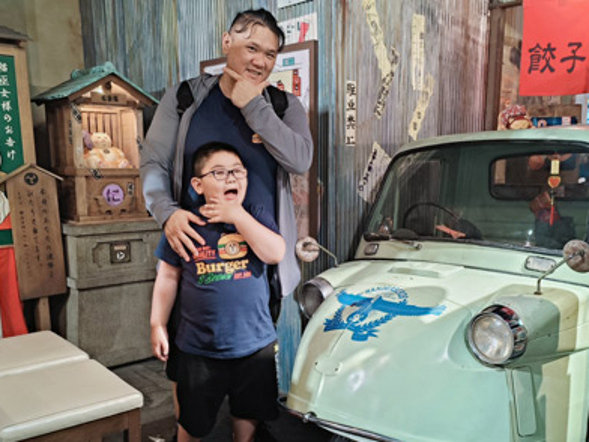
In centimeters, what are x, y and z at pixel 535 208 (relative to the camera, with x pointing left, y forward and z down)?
(-112, 263, -6)

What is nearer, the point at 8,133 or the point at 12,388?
the point at 12,388

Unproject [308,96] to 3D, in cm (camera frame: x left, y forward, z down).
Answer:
(-9, 360, -76)

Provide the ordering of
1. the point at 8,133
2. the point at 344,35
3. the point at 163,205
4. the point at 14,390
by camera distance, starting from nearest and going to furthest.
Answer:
the point at 14,390 → the point at 163,205 → the point at 344,35 → the point at 8,133

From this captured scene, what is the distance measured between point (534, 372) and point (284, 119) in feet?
4.89

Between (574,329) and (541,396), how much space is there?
292 millimetres

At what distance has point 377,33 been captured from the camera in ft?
12.2

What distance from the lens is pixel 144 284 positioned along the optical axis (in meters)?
4.72

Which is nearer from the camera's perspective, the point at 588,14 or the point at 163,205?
the point at 163,205

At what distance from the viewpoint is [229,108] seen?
8.52 feet

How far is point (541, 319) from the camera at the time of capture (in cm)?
204

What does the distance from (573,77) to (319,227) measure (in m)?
1.91

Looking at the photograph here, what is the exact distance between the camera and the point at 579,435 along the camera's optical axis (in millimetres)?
2213

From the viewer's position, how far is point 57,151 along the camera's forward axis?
14.9ft

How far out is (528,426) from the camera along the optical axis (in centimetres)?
205

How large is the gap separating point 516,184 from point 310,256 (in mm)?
1076

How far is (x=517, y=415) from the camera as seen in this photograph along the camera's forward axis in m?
2.03

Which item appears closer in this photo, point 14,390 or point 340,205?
point 14,390

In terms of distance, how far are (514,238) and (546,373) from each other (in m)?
0.71

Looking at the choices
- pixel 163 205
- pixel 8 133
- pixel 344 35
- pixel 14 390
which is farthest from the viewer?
pixel 8 133

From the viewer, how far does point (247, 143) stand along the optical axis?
2.57 metres

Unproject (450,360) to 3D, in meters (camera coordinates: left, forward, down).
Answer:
(-0.57, 2.07, 0.51)

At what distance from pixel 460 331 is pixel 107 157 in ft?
11.0
